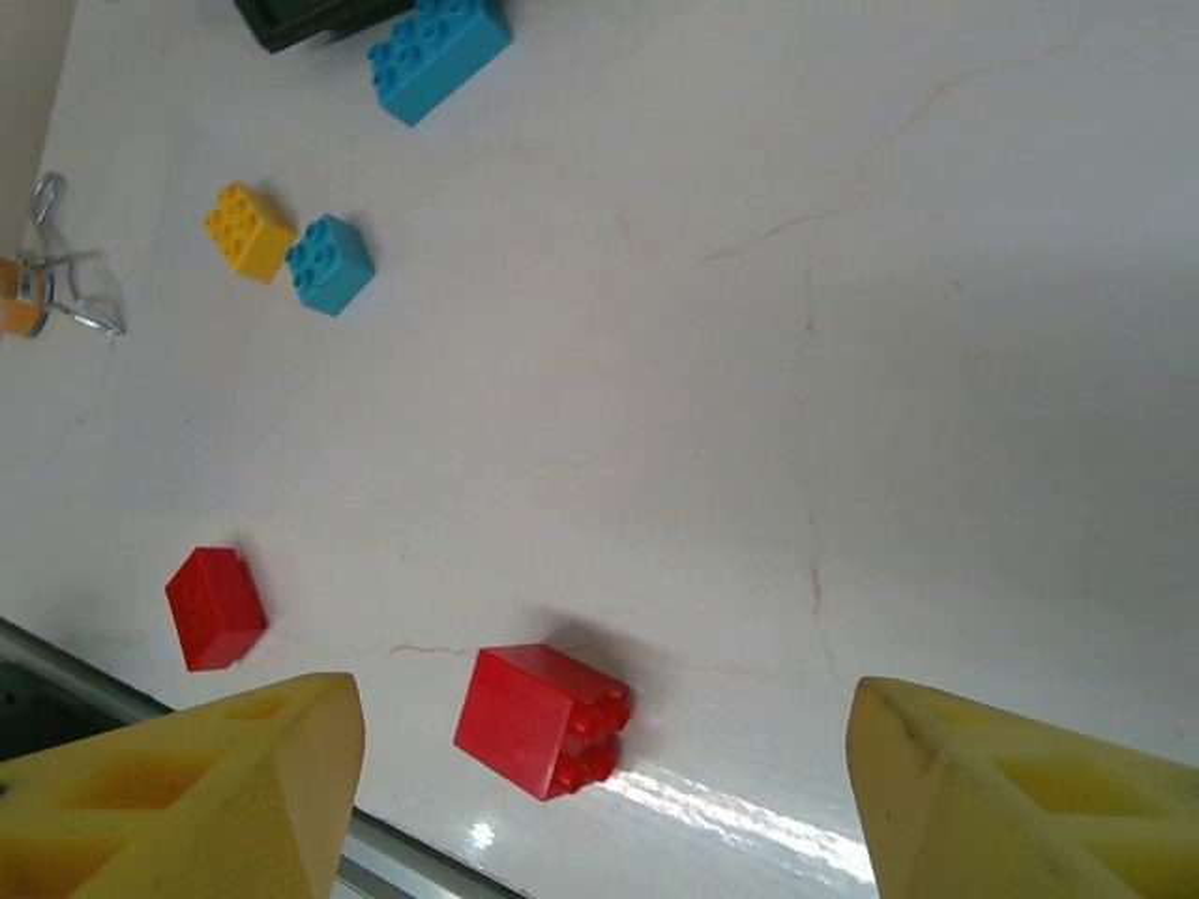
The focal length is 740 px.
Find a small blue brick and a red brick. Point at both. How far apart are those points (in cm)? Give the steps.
Small blue brick: at (332, 263), depth ≈ 32.5 cm
Red brick: at (546, 716), depth ≈ 21.1 cm
Offset across the image ≈ 18.9 cm
Depth offset = 32.5 - 21.1 = 11.4 cm
Total distance = √(offset across the image² + depth offset²) = √(18.9² + 11.4²) = 22.1 cm
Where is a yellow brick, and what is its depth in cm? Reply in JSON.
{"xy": [250, 229], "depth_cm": 36.3}
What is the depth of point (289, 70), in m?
0.409
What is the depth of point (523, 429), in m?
0.274
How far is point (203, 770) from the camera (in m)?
0.070
